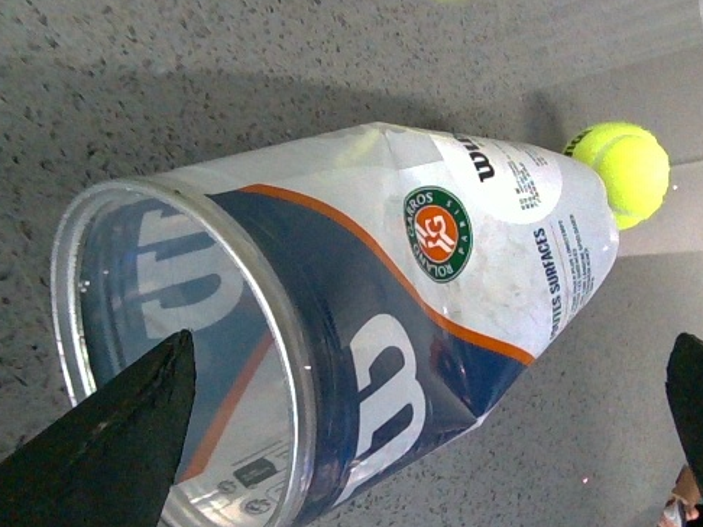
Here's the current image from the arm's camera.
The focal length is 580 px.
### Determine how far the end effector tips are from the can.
3.6 centimetres

